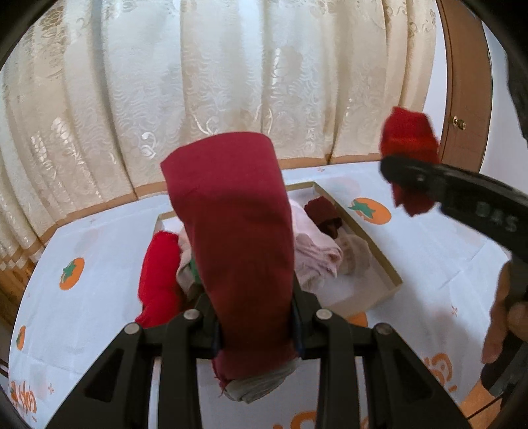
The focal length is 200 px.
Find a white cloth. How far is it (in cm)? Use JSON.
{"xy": [317, 255], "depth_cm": 19.8}
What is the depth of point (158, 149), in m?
0.37
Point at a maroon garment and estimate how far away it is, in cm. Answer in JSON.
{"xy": [226, 189], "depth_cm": 8.3}
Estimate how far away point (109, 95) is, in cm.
25.3
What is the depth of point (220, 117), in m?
0.36
